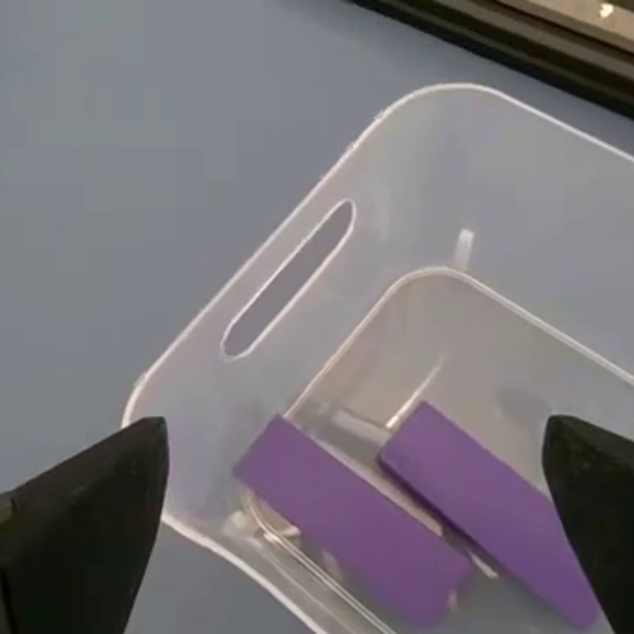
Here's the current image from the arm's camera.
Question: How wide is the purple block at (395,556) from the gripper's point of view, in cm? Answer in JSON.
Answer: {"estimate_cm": 2.3}

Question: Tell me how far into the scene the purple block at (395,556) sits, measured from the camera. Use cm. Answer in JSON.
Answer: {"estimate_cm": 17.6}

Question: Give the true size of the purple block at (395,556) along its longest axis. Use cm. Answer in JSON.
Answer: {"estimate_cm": 7.3}

